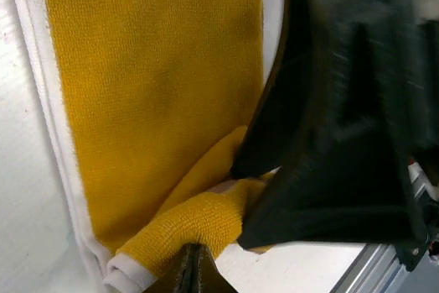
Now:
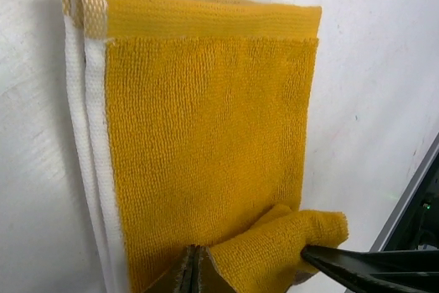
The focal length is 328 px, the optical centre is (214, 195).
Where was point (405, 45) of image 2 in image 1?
hidden
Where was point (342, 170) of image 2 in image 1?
hidden
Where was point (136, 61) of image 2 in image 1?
out of view
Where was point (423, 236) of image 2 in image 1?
out of view
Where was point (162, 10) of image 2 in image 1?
out of view
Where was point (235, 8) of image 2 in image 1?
out of view
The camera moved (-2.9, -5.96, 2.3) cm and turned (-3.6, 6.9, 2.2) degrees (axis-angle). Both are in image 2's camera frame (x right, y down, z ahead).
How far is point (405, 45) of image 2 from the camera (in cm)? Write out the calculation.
In image 1: hidden, so can't triangulate
Estimated depth: about 29.8 cm
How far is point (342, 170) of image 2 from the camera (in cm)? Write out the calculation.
In image 1: hidden, so can't triangulate
Estimated depth: about 27.4 cm
